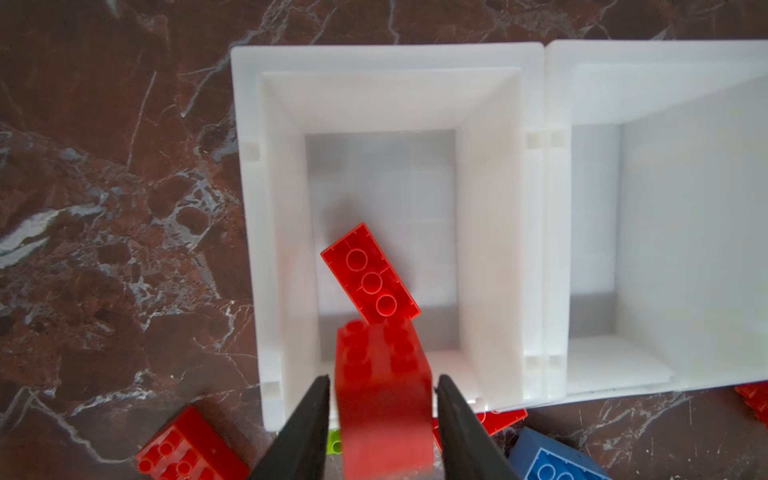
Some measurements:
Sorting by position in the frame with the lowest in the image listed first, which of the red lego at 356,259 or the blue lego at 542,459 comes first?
the blue lego
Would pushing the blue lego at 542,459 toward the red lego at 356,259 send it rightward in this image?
no
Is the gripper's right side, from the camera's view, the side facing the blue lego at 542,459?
yes
